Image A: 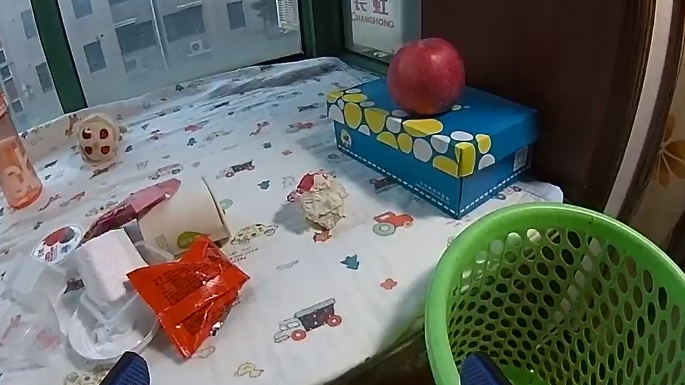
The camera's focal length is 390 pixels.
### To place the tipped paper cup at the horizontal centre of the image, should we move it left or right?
Right

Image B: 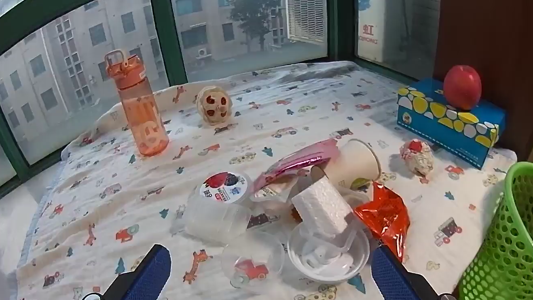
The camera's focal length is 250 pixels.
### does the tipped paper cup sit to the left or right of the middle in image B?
Right

